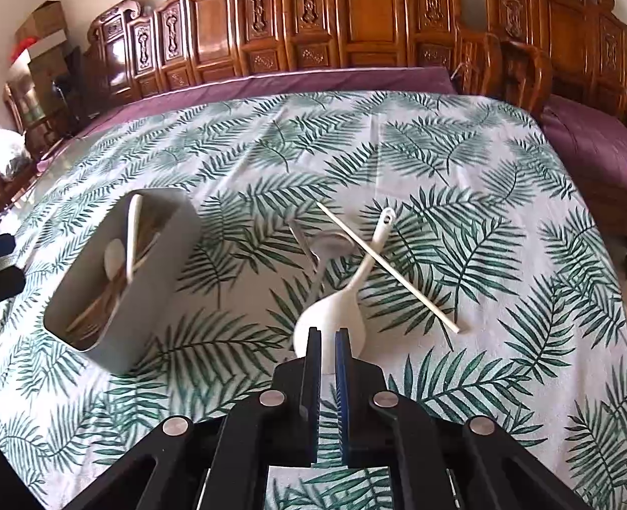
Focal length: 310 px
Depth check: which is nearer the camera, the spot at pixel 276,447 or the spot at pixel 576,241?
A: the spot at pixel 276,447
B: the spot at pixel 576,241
A
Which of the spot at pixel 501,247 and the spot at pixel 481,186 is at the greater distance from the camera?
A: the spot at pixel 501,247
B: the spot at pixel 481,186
B
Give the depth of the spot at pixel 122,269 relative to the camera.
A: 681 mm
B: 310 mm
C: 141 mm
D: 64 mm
B
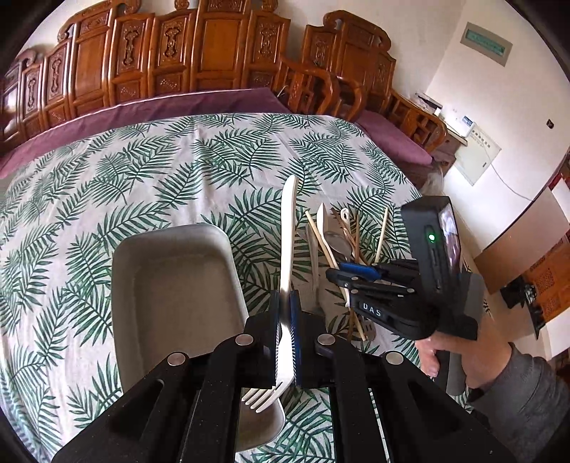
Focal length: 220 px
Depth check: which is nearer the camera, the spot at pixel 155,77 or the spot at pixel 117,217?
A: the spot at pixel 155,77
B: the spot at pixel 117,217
B
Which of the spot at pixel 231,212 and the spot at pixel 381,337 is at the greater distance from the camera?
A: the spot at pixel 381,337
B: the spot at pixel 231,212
B
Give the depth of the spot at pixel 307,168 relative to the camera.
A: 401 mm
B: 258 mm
A
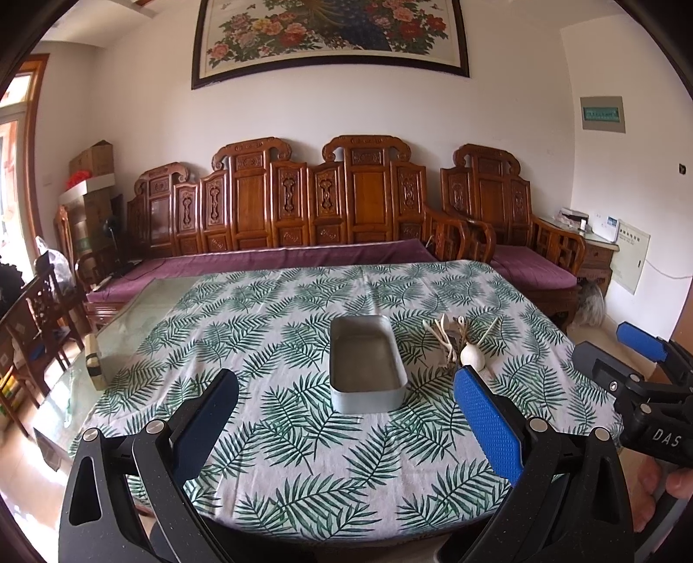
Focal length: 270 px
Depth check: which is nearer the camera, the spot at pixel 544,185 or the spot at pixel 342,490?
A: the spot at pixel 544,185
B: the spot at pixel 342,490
B
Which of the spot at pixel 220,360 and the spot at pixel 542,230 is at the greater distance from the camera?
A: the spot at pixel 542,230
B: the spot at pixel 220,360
A
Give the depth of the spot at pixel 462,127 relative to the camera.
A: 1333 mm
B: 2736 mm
A
